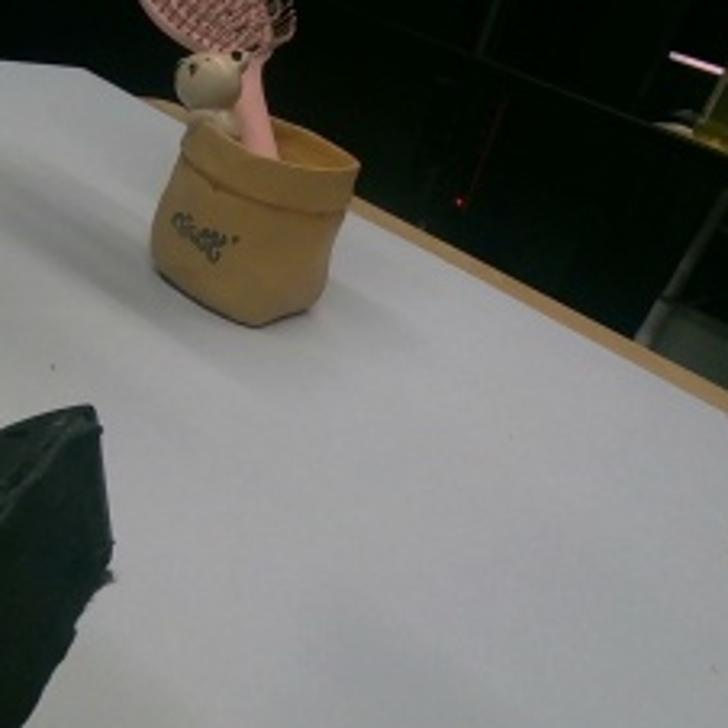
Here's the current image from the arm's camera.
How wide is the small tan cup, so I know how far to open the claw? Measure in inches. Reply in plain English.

The small tan cup is roughly 3 inches across.

